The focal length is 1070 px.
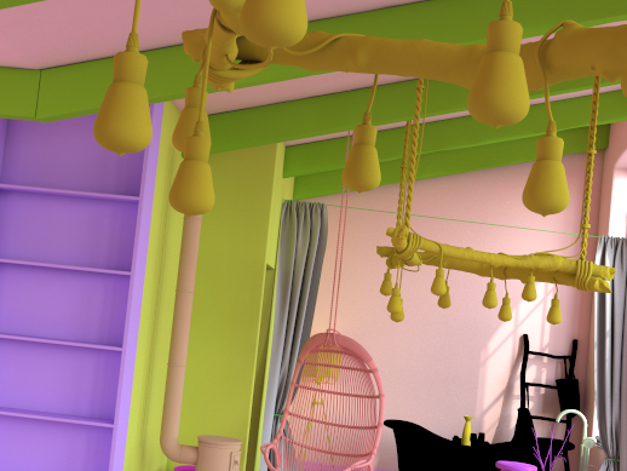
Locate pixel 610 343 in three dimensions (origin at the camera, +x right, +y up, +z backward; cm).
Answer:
(269, -98, -998)

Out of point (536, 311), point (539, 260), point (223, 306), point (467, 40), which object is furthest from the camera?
point (536, 311)

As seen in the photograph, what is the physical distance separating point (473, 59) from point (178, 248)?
578 cm

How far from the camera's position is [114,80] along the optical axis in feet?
5.97

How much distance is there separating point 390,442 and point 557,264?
508 centimetres

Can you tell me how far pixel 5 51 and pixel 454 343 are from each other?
24.5 ft

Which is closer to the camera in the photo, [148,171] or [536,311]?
[148,171]

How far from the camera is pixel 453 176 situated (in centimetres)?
1206

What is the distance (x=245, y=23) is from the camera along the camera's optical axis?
1561mm

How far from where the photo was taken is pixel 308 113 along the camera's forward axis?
25.8ft

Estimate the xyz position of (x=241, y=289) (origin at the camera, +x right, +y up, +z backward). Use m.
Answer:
(-0.59, -0.45, -8.77)

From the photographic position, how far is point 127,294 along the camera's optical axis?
682 centimetres

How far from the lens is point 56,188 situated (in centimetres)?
689

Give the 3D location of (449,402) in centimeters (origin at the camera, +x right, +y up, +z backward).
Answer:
(148, -182, -1188)

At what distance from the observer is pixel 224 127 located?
7886 millimetres

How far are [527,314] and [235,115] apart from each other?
17.3ft

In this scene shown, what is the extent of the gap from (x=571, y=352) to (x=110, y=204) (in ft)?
21.6

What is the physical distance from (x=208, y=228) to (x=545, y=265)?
285cm

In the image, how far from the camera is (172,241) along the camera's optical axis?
7869 mm

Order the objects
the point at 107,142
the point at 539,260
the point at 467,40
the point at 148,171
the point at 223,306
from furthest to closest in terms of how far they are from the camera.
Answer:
the point at 223,306, the point at 539,260, the point at 148,171, the point at 467,40, the point at 107,142

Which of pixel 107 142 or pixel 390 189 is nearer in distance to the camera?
pixel 107 142

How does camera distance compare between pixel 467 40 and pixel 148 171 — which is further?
pixel 148 171

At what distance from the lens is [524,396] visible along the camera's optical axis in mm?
11662
